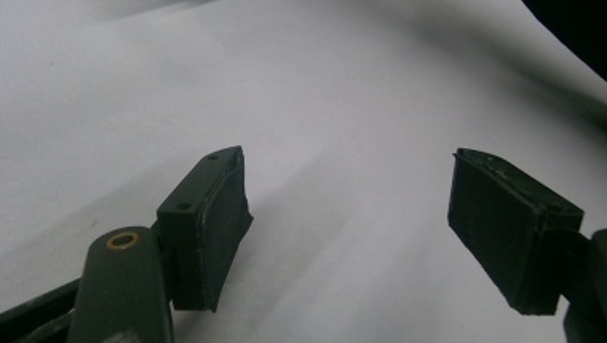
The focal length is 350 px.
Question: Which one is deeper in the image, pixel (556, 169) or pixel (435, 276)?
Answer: pixel (556, 169)

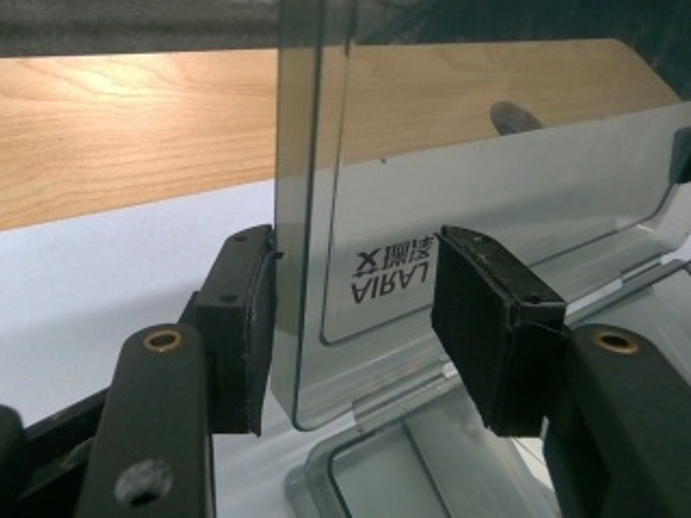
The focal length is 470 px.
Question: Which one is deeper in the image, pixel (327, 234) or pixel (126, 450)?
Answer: pixel (327, 234)

